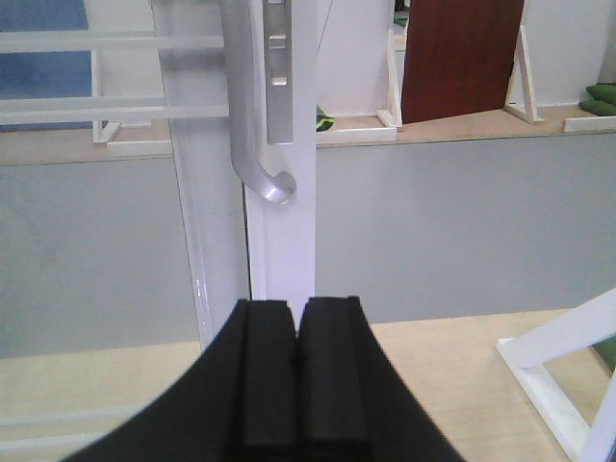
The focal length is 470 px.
Range to point x=310, y=329? Tell me briefly.
=> Close to 95 mm.
Looking at this photo, what's the depth of point x=388, y=377? Tell me briefly.
=> About 85 mm from the camera.
How far does the camera sit from point x=365, y=208? Tell me briefly.
=> It's roughly 2080 mm from the lens.
Is point x=497, y=141 out past 2000 mm from the camera?
=> yes
Estimate the distance from the camera to point x=567, y=428. Tell me briefly.
=> That's 1021 mm.
What depth does the camera see point x=376, y=151 at? Tell me briefly.
=> I'd estimate 2665 mm.
Depth estimate for point x=385, y=372, please. Tell me briefly.
=> It's 87 mm away.
Can you measure point x=365, y=208 to point x=567, y=428? Tell me briefly.
=> Around 1197 mm.
